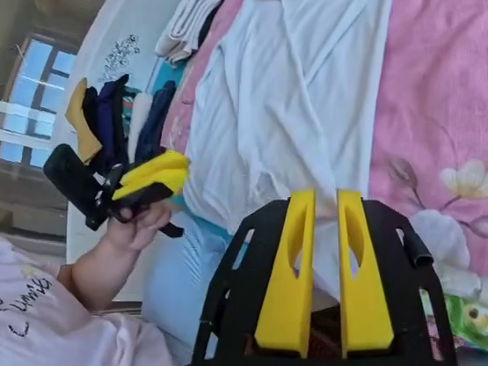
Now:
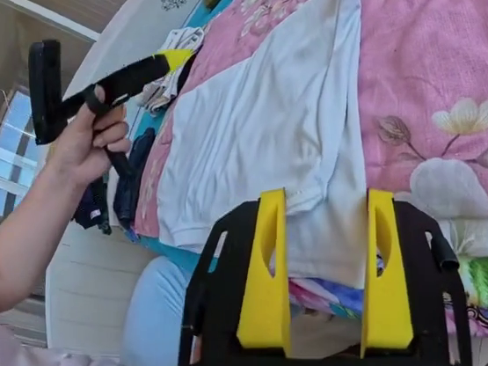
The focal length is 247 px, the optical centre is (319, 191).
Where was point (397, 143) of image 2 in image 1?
[403, 185]
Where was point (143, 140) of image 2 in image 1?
[163, 94]
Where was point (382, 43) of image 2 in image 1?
[410, 64]
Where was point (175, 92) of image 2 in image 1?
[196, 47]
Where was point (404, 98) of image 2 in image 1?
[419, 141]
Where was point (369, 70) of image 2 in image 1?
[392, 91]
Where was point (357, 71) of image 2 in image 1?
[380, 91]
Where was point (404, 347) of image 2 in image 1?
on the gripper
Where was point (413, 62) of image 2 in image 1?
[437, 100]
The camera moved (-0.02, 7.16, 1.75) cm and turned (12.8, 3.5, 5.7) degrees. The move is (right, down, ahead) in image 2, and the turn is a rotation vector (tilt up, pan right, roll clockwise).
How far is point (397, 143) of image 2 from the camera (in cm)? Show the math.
Match in image 1: (403, 185)
Lens distortion: small
With the camera's turn undone = (403, 185) rotated by (-12.8, -3.5, -5.7) degrees = (389, 233)
Shift in y = 233 − 143 = 90 px
Pixels from centre = 233 − 191 = 42 px
Depth = (focal length × move down − pixels from centre × move ahead) / shift = (247 × 7.16 − 42 × 1.75) / 90 = (1768.52 − 73.5) / 90 = 1695.02 / 90 = 18.8 cm
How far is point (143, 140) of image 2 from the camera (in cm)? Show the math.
Match in image 1: (163, 94)
Lens distortion: too large to triangulate
Depth ≈ 83.0 cm
